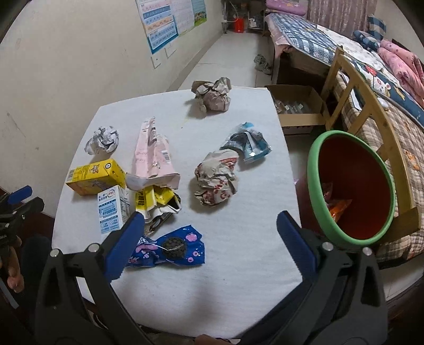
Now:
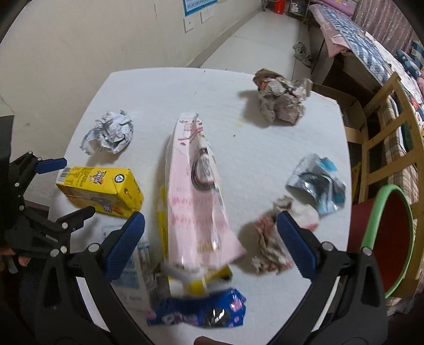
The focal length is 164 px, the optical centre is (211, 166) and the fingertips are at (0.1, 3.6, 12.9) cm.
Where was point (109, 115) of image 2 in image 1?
[103, 127]
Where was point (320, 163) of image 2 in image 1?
[242, 127]
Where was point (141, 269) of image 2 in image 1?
[121, 213]
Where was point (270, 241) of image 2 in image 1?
[201, 174]
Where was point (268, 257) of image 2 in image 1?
[202, 185]
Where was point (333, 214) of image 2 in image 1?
[265, 160]
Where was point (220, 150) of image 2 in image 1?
[172, 137]
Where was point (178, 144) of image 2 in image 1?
[141, 132]
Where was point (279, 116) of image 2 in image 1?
[211, 108]
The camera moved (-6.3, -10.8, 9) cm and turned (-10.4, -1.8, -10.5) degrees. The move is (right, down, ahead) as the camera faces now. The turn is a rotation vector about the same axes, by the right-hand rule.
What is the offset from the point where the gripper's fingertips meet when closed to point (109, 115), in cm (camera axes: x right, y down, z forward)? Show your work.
In image 1: (103, 127)
Lens distortion: too large to triangulate
Depth ≈ 18.8 cm
Right of the camera ≈ -14.1 cm
Down from the camera ≈ -7.2 cm
From the fingertips = (right, down, depth) - fingertips = (-14.1, -7.2, 18.8) - (0.1, 3.6, 12.9) = (-14.2, -10.8, 5.9) cm
Between the fingers? no
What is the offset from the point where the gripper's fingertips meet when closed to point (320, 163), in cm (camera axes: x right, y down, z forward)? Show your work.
In image 1: (242, 127)
Lens distortion: large, but it has little effect on this depth
With the camera's turn undone = (242, 127) rotated by (10.4, 1.8, 10.5) degrees = (259, 101)
Disparity in y = 101 - 163 = -62 px
Pixels from centre = 101 - 166 = -65 px
Depth = (focal length * move down - pixels from centre * move ahead) / disparity = (164 * (-10.8) - (-65) * 9) / (-62) = (-1771.2 - (-585)) / (-62) = -1186.2 / (-62) = 19.1 cm
Right of the camera ≈ 15.3 cm
Down from the camera ≈ -0.4 cm
From the fingertips = (right, down, depth) - fingertips = (15.3, -0.4, 19.1) - (0.1, 3.6, 12.9) = (15.2, -4.0, 6.2) cm
Between the fingers? no
